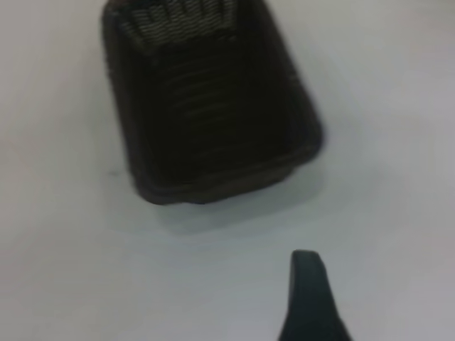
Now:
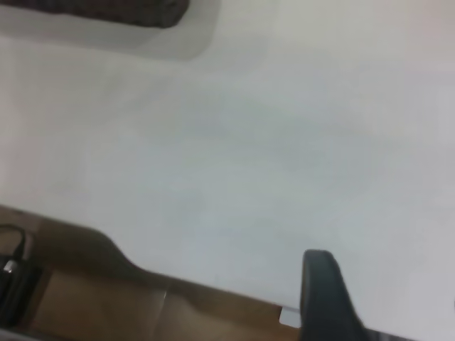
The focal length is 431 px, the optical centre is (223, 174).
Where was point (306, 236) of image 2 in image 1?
out of view
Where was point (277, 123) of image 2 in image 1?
[275, 255]
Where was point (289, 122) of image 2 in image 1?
[286, 252]
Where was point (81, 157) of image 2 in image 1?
[96, 326]
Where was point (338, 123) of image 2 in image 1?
[333, 245]
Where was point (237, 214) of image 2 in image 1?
out of view
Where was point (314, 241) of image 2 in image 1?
out of view
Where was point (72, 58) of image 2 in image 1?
[77, 229]
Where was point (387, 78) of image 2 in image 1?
[368, 193]
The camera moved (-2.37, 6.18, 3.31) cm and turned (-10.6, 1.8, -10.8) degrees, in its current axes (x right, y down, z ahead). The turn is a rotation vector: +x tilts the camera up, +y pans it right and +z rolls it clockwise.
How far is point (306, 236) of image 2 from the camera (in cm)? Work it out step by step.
Same point in image 1: out of view, so can't triangulate
Depth ≈ 41.1 cm
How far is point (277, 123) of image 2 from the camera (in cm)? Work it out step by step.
Same point in image 1: (275, 255)
Lens distortion: small
Without the rotation = (275, 255) rotated by (10.6, -1.8, 10.8) degrees = (252, 181)
Parallax in y = 181 − 123 = 58 px
Pixels from centre = 181 − 174 = 7 px
Depth = (focal length × move down − pixels from centre × move ahead) ÷ parallax = (431 × 6.18 − 7 × 3.31) ÷ 58 = (2663.58 − 23.17) ÷ 58 = 2640.41 ÷ 58 = 45.5 cm
